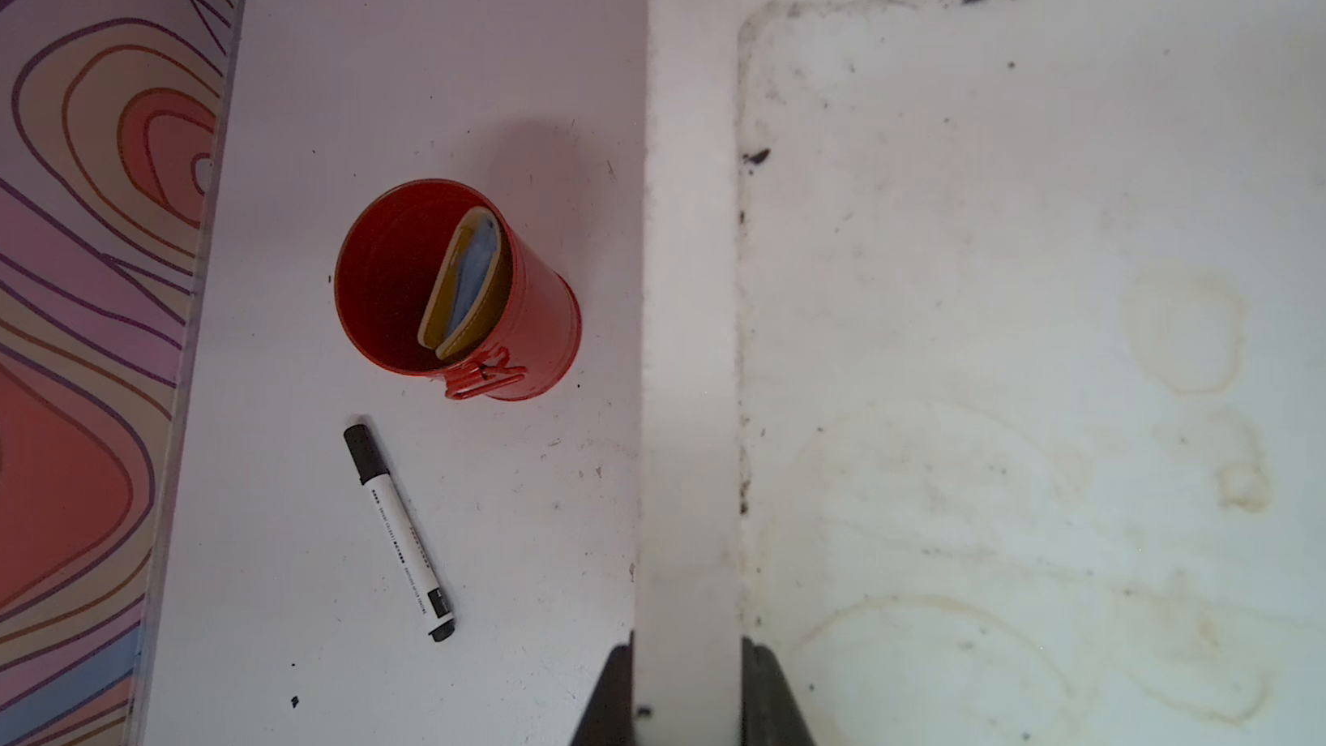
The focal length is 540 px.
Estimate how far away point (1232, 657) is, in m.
0.111
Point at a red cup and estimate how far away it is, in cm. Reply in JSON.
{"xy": [398, 238], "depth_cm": 29.1}
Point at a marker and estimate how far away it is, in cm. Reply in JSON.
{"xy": [403, 538], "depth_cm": 35.6}
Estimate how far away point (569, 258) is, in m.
0.382
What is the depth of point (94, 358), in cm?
39.1
